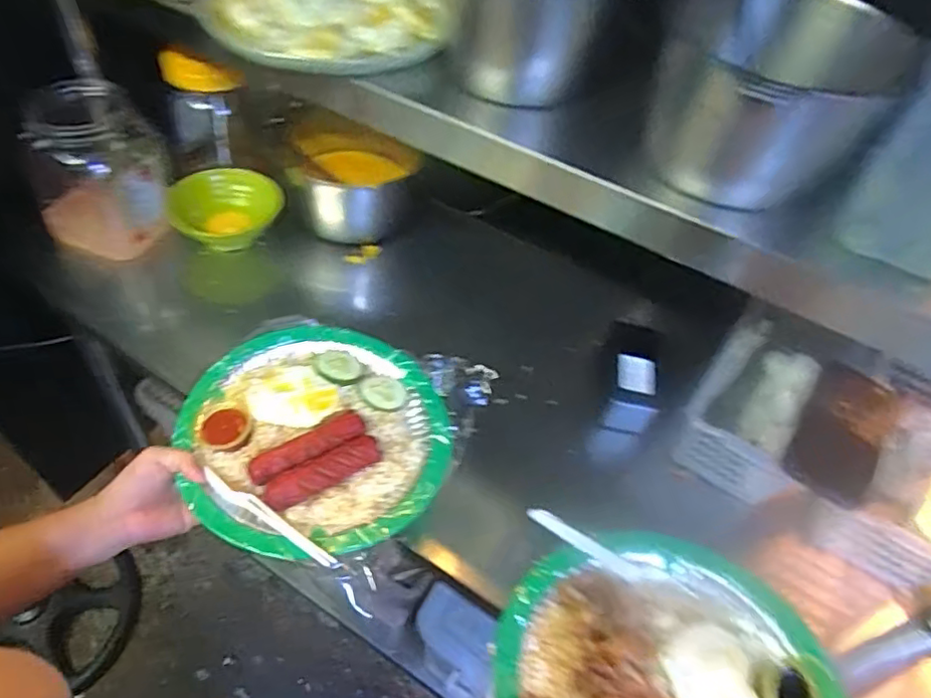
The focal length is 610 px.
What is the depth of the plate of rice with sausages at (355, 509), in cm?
57.5
